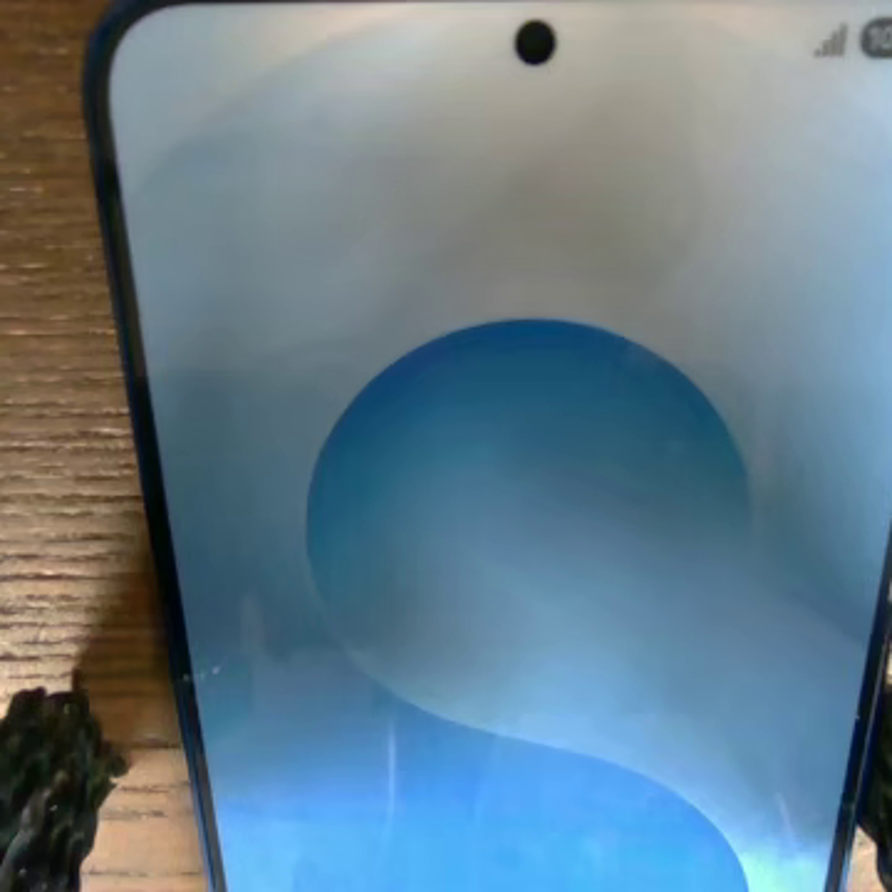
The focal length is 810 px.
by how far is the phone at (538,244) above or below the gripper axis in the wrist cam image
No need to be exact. 57 mm up relative to the gripper axis.
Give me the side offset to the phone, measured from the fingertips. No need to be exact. Probably 6 mm right.
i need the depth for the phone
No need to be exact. It's roughly 73 mm from the lens.
